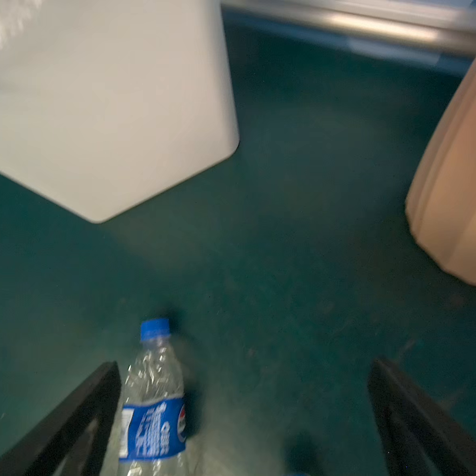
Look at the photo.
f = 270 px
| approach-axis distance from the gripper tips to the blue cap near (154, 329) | 5.9 inches |
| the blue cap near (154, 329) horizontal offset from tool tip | left: 3.3 inches |
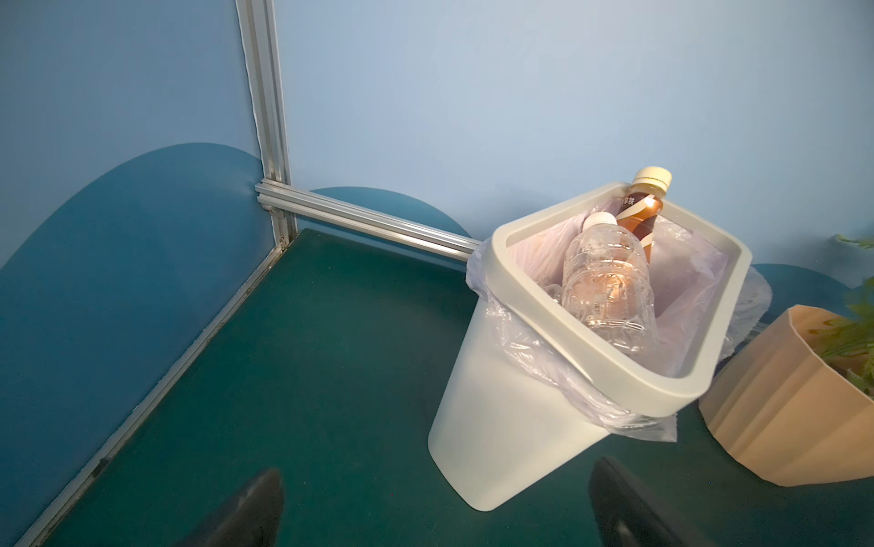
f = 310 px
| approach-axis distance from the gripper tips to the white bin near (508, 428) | 4.1 inches |
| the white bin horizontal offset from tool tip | right: 2.4 inches |
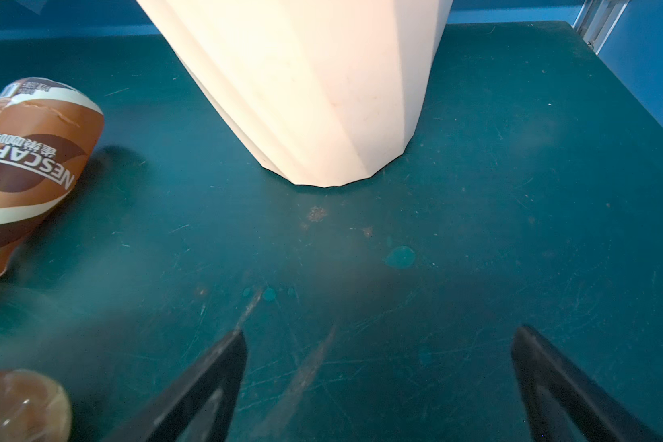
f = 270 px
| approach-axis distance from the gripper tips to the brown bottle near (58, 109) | 5.9 inches |
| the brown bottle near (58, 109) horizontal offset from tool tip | left: 9.1 inches |
